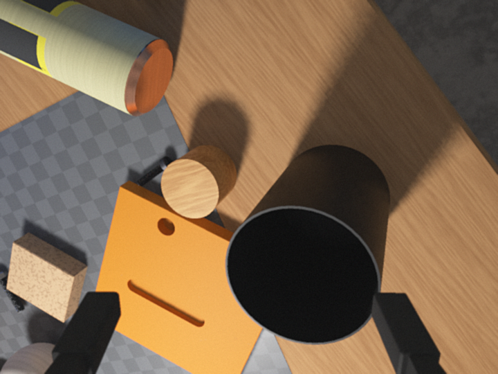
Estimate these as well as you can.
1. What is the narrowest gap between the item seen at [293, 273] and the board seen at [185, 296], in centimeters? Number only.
2.4
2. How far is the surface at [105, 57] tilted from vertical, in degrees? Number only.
69
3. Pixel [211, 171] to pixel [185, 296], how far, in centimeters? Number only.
12.7
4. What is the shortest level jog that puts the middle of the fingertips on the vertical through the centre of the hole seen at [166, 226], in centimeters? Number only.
15.9
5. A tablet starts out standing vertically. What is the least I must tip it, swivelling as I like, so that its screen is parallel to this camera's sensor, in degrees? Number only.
62
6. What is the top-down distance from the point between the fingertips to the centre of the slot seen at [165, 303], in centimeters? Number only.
21.3
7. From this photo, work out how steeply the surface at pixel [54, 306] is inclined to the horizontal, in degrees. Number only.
0
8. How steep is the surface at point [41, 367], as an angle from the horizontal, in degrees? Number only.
77
